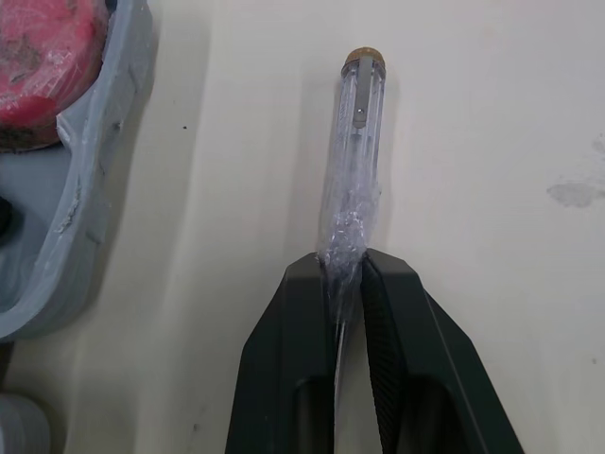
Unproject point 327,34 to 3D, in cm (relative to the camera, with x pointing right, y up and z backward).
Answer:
(0.8, 6.7, -12.8)

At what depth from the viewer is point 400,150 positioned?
11.0 cm

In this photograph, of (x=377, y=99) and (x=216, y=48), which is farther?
(x=216, y=48)

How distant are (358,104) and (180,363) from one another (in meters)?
0.09

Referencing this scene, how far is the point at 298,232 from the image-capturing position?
0.10 m

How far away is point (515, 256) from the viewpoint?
0.320ft

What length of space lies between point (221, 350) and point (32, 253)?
55 millimetres

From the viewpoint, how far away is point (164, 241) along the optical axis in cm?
10.3

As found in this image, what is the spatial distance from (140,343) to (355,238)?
61mm

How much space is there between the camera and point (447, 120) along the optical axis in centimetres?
11.3

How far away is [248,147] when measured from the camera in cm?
11.3

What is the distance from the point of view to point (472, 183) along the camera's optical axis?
10.5 centimetres

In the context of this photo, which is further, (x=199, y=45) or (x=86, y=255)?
(x=199, y=45)

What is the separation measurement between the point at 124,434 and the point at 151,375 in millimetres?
14

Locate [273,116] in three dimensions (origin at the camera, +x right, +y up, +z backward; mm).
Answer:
(-9, 35, -117)

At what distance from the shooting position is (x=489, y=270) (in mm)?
96

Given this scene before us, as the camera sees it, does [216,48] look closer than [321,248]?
No
